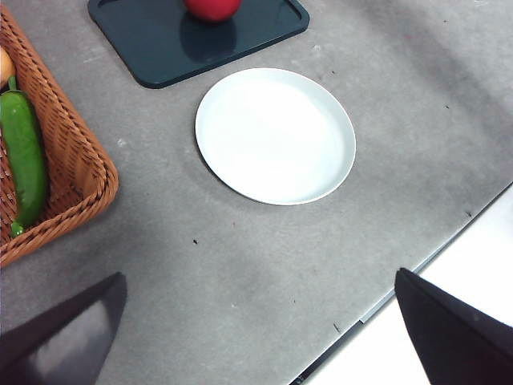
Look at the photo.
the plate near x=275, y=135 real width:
0.19 m
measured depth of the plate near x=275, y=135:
0.43 m
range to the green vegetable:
0.34 m
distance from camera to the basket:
0.33 m
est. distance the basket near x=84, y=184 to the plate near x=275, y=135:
0.21 m
